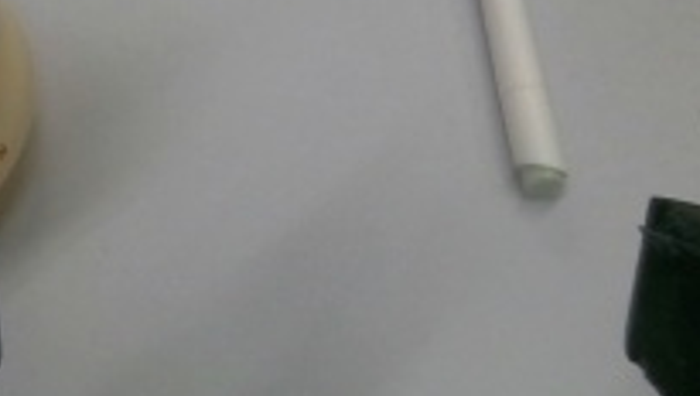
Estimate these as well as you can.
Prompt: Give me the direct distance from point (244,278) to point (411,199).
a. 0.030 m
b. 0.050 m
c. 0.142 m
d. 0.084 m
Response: b. 0.050 m

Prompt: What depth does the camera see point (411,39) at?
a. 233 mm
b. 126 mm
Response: a. 233 mm

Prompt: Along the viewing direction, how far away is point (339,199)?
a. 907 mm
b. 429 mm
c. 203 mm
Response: c. 203 mm

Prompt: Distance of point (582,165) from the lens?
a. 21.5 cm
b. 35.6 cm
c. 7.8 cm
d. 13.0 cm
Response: a. 21.5 cm

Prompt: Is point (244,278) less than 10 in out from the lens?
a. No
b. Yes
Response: b. Yes

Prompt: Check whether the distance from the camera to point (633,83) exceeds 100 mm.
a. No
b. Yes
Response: b. Yes

